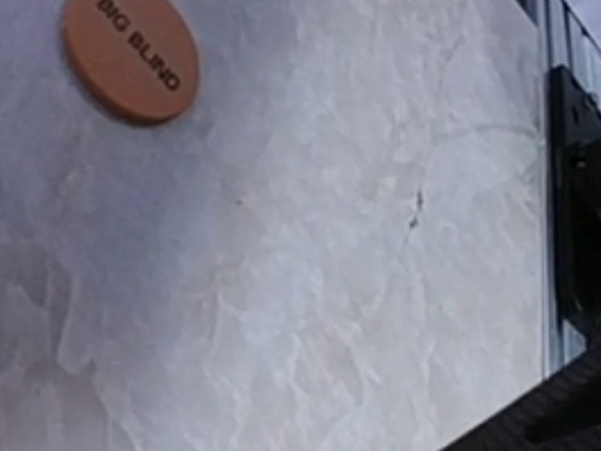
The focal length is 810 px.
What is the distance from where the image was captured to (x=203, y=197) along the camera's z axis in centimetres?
23.5

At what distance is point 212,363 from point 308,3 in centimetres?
16.1

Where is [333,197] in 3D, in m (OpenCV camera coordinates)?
(0.012, -0.010, 0.282)

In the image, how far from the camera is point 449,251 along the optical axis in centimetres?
32.7

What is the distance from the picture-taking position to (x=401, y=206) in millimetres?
313

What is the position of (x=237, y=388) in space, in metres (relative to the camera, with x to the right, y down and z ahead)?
(-0.018, 0.044, 0.217)

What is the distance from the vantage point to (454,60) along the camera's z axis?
0.400 m

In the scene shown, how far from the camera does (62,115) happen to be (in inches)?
8.09

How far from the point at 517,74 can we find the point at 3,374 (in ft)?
1.230

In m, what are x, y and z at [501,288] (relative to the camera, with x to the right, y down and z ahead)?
(0.089, 0.028, 0.348)

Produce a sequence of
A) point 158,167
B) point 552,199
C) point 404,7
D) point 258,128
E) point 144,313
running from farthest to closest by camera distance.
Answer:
point 552,199
point 404,7
point 258,128
point 158,167
point 144,313

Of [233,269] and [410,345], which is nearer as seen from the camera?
[233,269]

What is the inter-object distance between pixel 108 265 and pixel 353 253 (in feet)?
0.339

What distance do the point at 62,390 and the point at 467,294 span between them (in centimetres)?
19.2

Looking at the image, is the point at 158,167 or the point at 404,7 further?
the point at 404,7

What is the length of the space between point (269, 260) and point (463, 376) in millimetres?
101

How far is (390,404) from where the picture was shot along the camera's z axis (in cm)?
26.2

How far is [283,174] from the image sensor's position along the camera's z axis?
0.266m

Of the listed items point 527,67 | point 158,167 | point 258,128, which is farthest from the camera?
point 527,67

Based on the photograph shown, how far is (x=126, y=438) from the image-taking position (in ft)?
0.608

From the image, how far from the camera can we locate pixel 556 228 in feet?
1.366

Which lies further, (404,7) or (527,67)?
(527,67)
